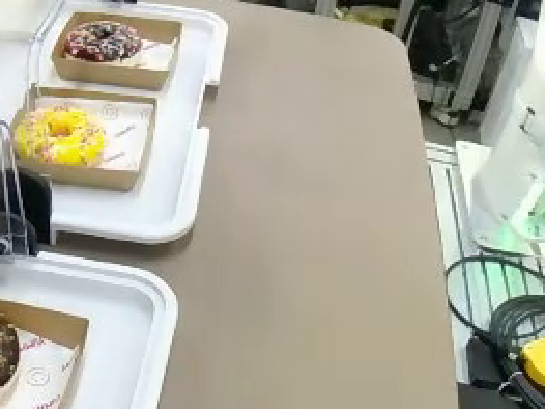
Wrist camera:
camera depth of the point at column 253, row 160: 80 centimetres
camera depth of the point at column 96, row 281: 60 centimetres
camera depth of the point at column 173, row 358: 59 centimetres
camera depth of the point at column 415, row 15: 250 centimetres
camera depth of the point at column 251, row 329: 63 centimetres
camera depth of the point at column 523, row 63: 231 centimetres
